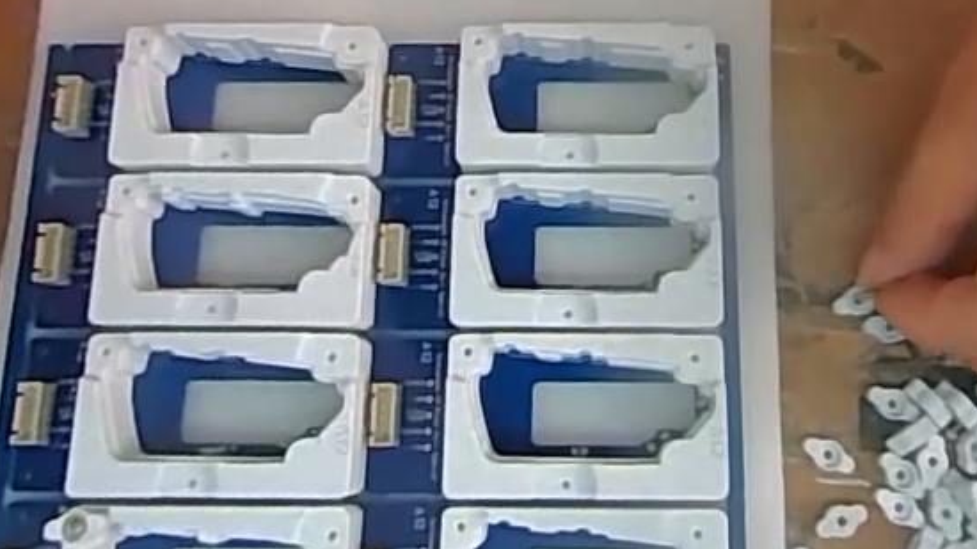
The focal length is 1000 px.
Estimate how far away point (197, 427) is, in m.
0.242
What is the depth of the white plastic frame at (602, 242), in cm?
26.0
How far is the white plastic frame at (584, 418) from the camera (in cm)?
24.9
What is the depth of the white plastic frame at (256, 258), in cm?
26.1
